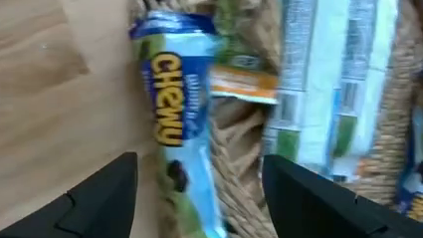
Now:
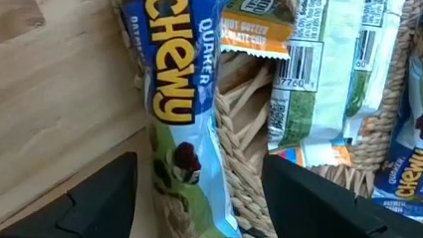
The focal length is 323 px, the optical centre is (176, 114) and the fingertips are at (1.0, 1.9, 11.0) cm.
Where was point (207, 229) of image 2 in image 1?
[194, 231]
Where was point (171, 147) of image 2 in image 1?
[166, 163]
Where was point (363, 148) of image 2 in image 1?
[366, 189]
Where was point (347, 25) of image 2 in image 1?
[327, 78]
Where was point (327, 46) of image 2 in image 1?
[309, 94]
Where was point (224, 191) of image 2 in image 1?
[213, 205]
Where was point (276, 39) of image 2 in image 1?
[262, 88]
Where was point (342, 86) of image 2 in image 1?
[324, 128]
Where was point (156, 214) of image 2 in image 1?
[158, 227]
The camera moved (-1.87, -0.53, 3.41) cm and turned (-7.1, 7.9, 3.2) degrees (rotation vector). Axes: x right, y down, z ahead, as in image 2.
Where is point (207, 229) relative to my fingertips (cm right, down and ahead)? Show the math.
In image 1: (194, 231)
Lens distortion: small
With the camera's turn undone = (194, 231) rotated by (7.1, -7.9, -3.2) degrees = (155, 188)
Parallax in x = 155 - 207 = -52 px
Pixels from centre = 155 - 176 = -21 px
Depth = (focal length * move right - pixels from centre * move ahead) / parallax = (323 * (-1.87) - (-21) * 3.41) / (-52) = (-604.01 - (-71.61)) / (-52) = -532.4 / (-52) = 10.2 cm
Right of the camera = (x - centre x) * depth / focal length = (207 - 176) * 10.2 / 323 = 1.0 cm
Down from the camera = (y - centre y) * depth / focal length = (229 - 114) * 10.2 / 323 = 3.6 cm
Offset = (right, down, depth) - fingertips = (1.0, 3.6, 10.2) - (1.0, 1.9, 11.0) = (0.0, 1.7, -0.8) cm
Would closing now pinch that exact spot? maybe
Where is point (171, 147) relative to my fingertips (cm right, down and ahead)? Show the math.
In image 1: (166, 163)
Lens distortion: small
With the camera's turn undone = (166, 163) rotated by (7.1, -7.9, -3.2) degrees = (123, 125)
Parallax in x = 123 - 171 = -48 px
Pixels from centre = 123 - 176 = -53 px
Depth = (focal length * move right - pixels from centre * move ahead) / parallax = (323 * (-1.87) - (-53) * 3.41) / (-48) = (-604.01 - (-180.73)) / (-48) = -423.28 / (-48) = 8.8 cm
Right of the camera = (x - centre x) * depth / focal length = (171 - 176) * 8.8 / 323 = -0.1 cm
Down from the camera = (y - centre y) * depth / focal length = (147 - 114) * 8.8 / 323 = 0.9 cm
Offset = (right, down, depth) - fingertips = (-0.1, 0.9, 8.8) - (1.0, 1.9, 11.0) = (-1.1, -1.0, -2.2) cm
Would closing now pinch that exact spot? maybe
